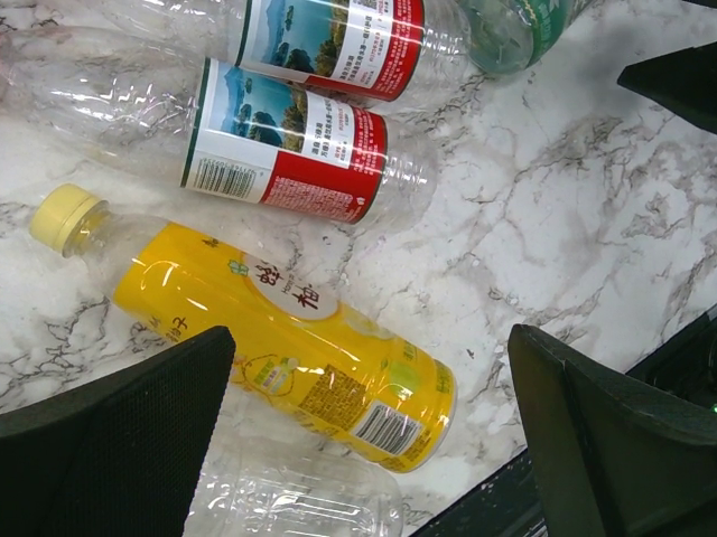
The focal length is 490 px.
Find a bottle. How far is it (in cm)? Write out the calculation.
Location: (324, 364)
Endpoints: (46, 198), (442, 435)
Apparent size = √((442 − 46)² + (435 − 198)²) = 462 px
Actual size ≈ 21.6 cm
Distance = focal length × actual size / apparent size = 490 × 21.6 / 462 = 22.9 cm
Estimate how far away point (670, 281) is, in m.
0.45
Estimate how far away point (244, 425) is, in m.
0.28
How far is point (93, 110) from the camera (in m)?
0.24
